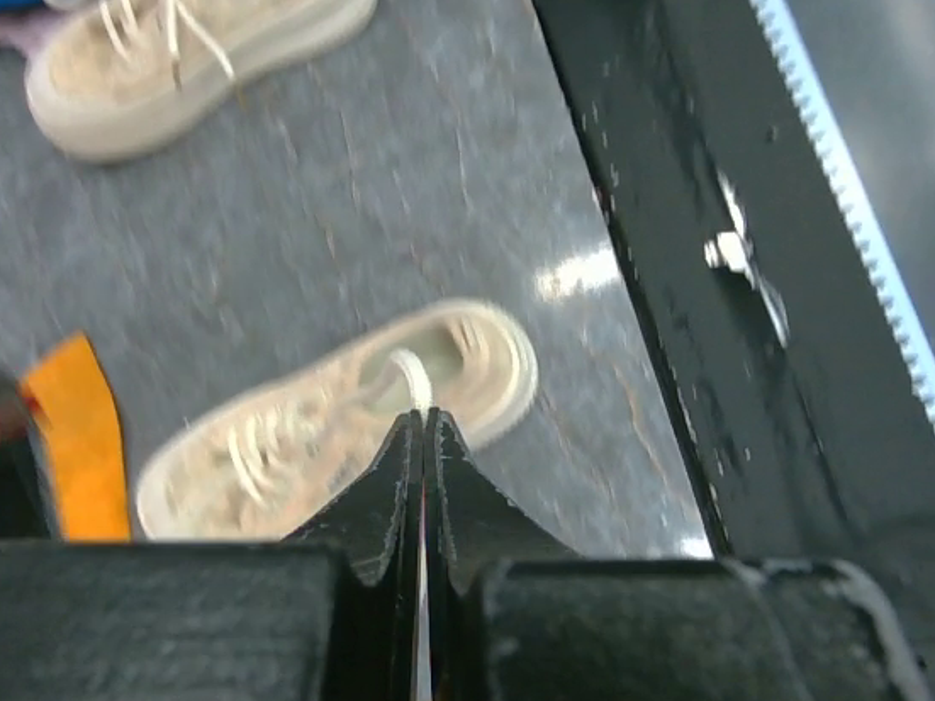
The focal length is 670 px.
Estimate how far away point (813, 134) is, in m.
0.367
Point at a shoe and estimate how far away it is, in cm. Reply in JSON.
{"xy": [216, 11], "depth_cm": 39.6}
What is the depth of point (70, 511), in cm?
42.3
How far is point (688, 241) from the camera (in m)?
0.378
